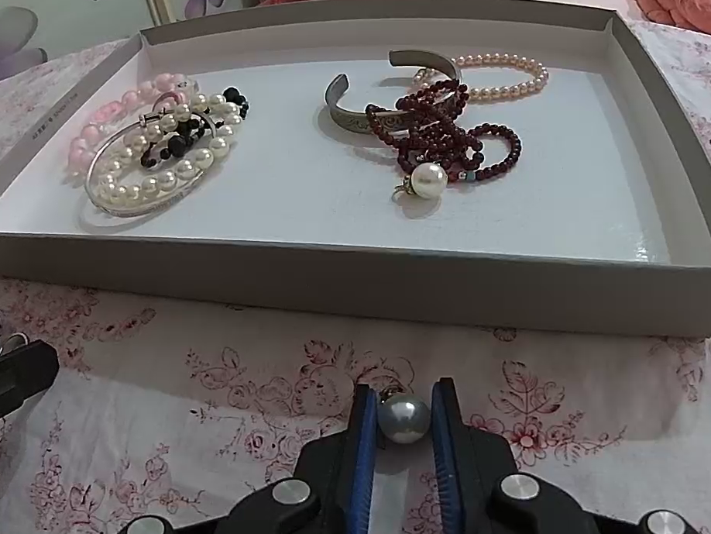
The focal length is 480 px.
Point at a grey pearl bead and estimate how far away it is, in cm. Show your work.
Location: (403, 414)
Endpoints: (403, 392), (403, 444)
Apparent size = 444 - 392 = 52 px
Physical size ≈ 1.3 cm
Distance from the camera = focal length * physical size / apparent size = 480 * 1.3 / 52 = 12.0 cm
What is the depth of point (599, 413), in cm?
12.3
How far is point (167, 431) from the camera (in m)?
0.128
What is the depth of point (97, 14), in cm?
101.3
